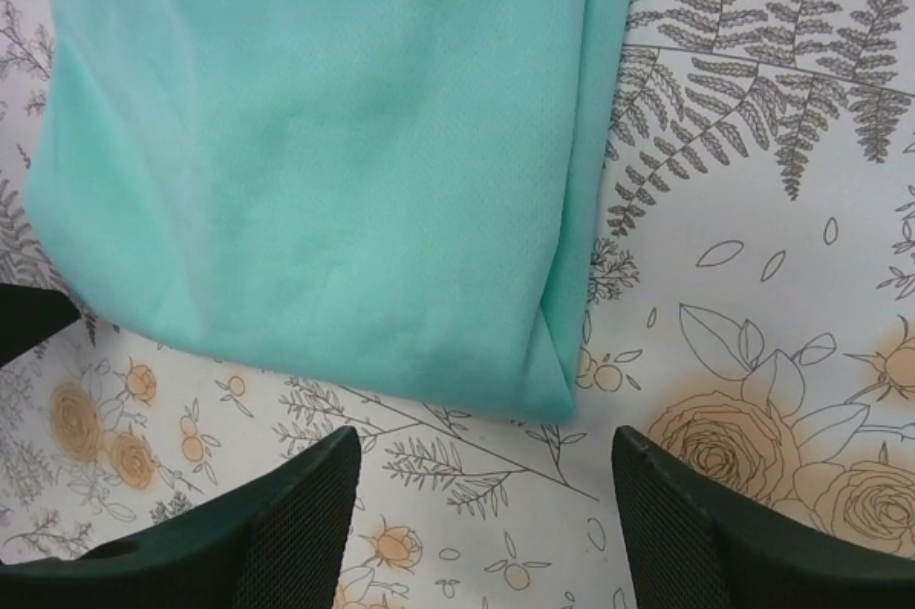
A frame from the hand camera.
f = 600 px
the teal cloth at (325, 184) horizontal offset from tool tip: left 0.046 metres
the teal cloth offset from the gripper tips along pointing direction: 0.068 metres
